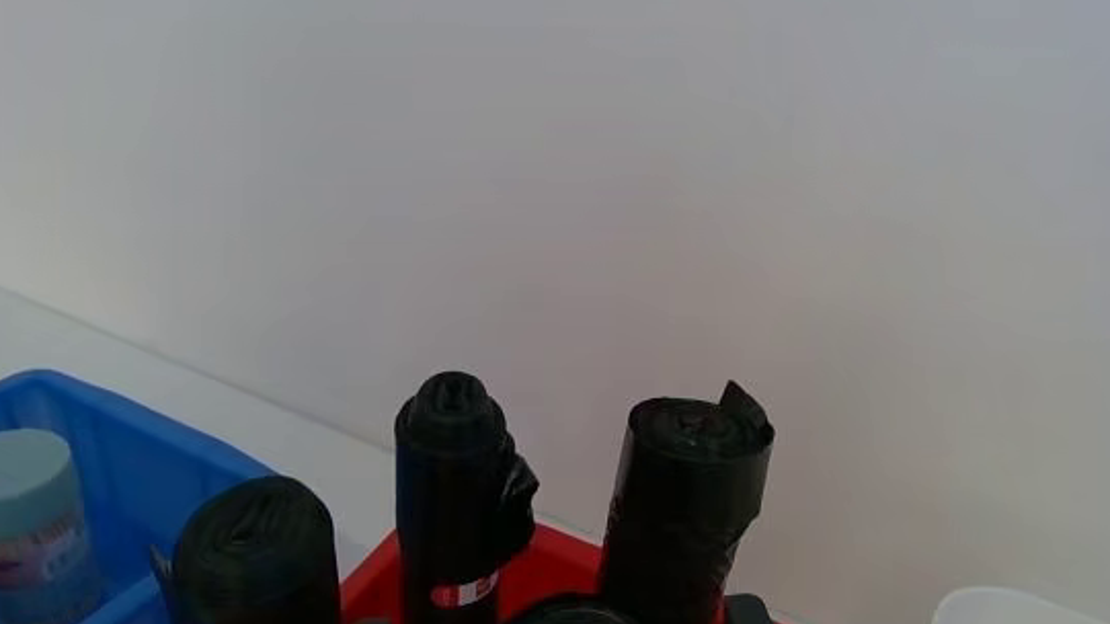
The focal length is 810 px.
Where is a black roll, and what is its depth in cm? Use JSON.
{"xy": [688, 497], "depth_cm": 25.2}
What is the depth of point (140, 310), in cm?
56.3
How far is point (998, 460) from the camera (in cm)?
33.2
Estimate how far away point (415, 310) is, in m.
0.446
